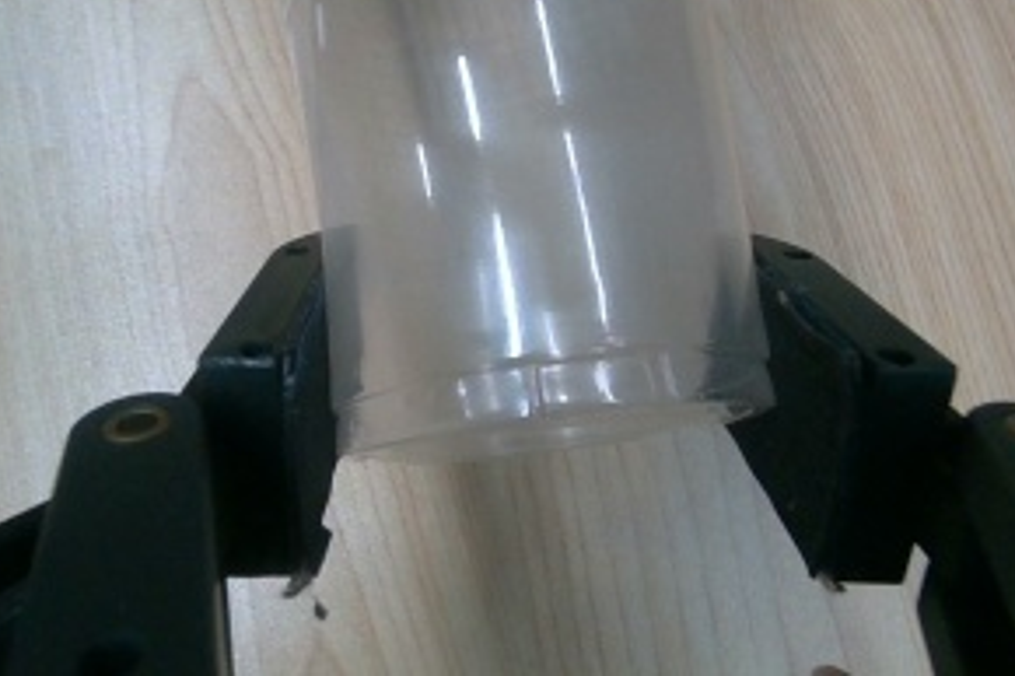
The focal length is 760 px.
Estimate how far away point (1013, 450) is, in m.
0.064
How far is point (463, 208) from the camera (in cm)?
7.8
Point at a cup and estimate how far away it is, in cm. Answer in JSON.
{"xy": [509, 50], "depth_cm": 7.8}
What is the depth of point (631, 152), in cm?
8.0
